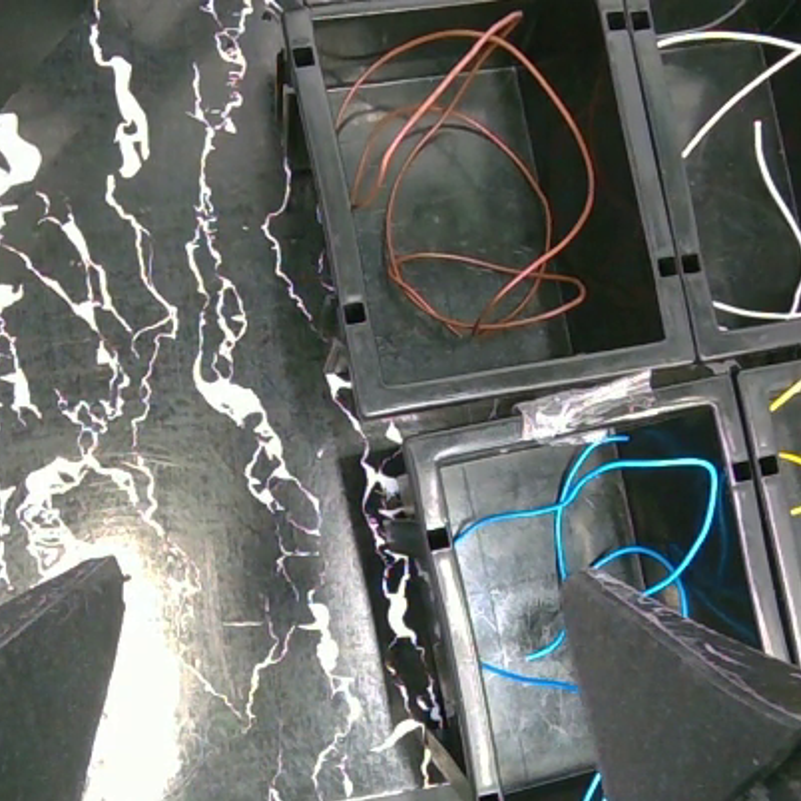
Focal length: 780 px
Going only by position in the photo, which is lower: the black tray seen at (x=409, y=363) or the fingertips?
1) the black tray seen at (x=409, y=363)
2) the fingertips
2
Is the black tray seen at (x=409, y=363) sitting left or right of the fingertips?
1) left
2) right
2
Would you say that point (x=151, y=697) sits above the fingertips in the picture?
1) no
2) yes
1
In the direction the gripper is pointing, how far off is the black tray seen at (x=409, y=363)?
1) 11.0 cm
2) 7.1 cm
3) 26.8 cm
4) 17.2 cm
4
